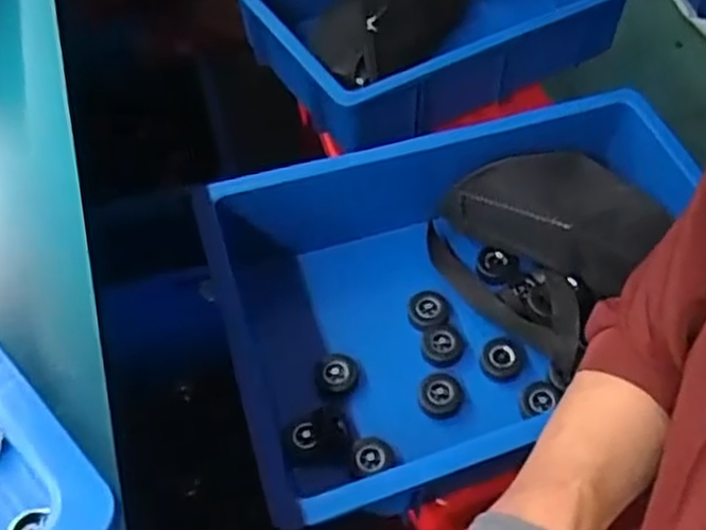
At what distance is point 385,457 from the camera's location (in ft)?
2.060

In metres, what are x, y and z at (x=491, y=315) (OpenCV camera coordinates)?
(0.126, 0.046, 0.687)

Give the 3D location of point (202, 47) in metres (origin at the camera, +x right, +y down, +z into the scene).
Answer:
(-0.236, -0.344, 1.223)

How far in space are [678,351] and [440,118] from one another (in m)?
0.561

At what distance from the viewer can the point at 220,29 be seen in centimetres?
120.3

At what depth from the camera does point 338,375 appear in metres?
0.666

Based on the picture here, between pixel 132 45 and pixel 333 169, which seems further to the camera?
pixel 132 45

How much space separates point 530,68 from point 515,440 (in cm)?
52.6

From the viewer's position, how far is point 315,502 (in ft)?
1.676

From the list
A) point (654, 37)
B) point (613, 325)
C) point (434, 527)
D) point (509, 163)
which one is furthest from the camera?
point (654, 37)

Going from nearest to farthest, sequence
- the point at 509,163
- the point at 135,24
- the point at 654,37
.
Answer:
the point at 509,163, the point at 135,24, the point at 654,37

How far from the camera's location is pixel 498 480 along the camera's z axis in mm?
623

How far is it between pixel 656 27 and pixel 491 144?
126.4 cm

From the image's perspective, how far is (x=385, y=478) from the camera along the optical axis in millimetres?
520

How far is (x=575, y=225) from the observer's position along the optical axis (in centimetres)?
64.2

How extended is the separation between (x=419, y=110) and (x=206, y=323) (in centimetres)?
40.5

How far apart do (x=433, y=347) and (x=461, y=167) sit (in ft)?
0.577

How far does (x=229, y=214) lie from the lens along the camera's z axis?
688 millimetres

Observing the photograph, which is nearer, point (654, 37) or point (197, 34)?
point (197, 34)

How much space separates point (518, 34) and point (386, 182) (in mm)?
268

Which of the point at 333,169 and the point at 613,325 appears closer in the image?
the point at 613,325

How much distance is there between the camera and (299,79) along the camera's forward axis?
2.908 feet

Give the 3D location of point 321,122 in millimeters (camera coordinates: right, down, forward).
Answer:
(-38, -175, 940)
